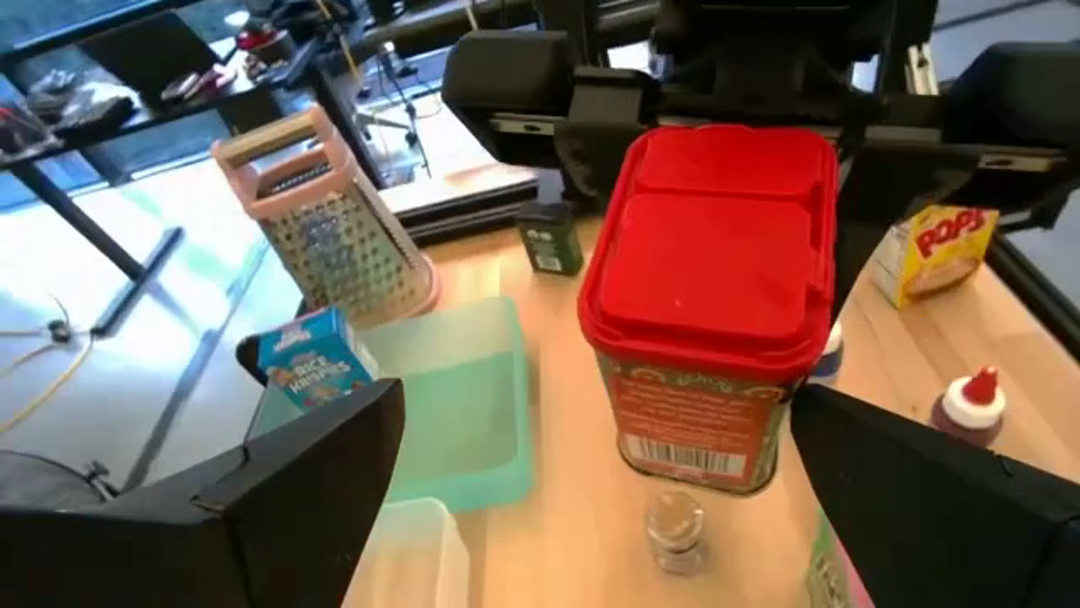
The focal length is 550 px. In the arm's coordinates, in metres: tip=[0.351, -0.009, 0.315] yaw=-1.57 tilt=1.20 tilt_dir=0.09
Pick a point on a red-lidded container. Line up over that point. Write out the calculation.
Red-lidded container: pixel (706, 289)
Going straight down, the gripper lands: below the picture
Gap right in the picture ≈ 0.026 m
Gap up in the picture ≈ 0.015 m
Picture right, in the arm's axes = (cos(yaw), sin(yaw)) = (cos(-1.57), sin(-1.57)) = (0.001, -1.000)
Picture up, in the arm's axes = (-sin(yaw), cos(yaw)) = (1.000, 0.001)
Move = gap right · picture right + gap up · picture up = 0.026 · (0.001, -1.000) + 0.015 · (1.000, 0.001) = (0.015, -0.026) m
Goal = tip + move = (0.351, -0.009) + (0.015, -0.026) = (0.366, -0.035) m
Distance to move = √(0.015² + (-0.026)²) = 0.030 m
Lined up to begin with (within 0.02 m)? 0.030 ≥ 0.02, so no
